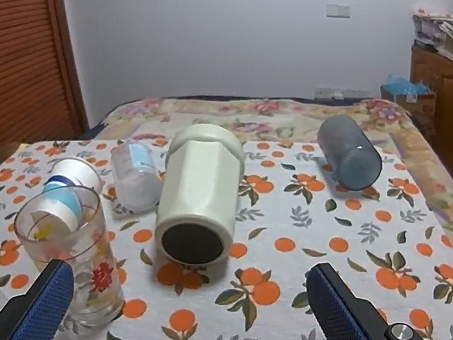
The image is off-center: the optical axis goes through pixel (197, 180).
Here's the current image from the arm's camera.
- What are the camera-frame x, y, z coordinates of the grey-blue cup, in centimetres? The axes are x right, y down, z forward.
= (19.0, -2.6, 34.6)
- where is the cream tumbler relative to the camera? answer as x, y, z in centimetres, using x right, y down, z forward.
= (1.0, 1.9, 26.9)
